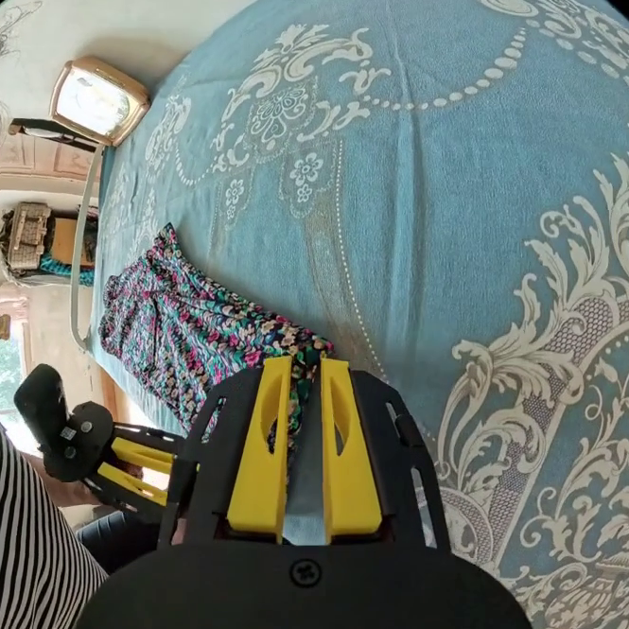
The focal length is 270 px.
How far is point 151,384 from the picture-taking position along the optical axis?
0.392 metres

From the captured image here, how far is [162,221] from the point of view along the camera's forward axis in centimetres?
43.5

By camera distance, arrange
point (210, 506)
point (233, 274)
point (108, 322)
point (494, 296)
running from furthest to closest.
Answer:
1. point (108, 322)
2. point (233, 274)
3. point (494, 296)
4. point (210, 506)

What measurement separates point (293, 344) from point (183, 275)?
0.236 metres

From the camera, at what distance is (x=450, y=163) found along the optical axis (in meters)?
0.168

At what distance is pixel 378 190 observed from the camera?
198 millimetres

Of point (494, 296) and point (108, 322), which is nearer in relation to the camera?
point (494, 296)

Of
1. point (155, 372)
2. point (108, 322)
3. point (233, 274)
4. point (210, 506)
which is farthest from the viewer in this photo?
point (108, 322)

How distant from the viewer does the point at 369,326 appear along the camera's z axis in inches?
7.68

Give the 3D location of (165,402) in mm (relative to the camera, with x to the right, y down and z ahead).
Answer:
(-235, 129, 362)

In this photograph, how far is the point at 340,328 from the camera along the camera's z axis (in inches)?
8.24

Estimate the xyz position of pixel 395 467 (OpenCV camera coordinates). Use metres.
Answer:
(0.024, 0.043, 0.066)

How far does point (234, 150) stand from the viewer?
31.5cm

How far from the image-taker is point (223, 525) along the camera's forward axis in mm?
50

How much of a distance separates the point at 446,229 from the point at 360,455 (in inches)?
6.25

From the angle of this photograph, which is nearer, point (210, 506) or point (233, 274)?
point (210, 506)

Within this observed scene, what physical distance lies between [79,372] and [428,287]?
127.15 inches

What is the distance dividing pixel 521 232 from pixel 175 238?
0.417 metres

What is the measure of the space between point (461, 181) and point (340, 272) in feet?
0.375

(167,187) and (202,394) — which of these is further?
(167,187)

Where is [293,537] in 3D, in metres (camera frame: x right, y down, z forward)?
(-0.021, 0.234, 0.217)

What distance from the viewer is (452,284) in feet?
0.533

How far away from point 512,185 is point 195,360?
0.366 metres
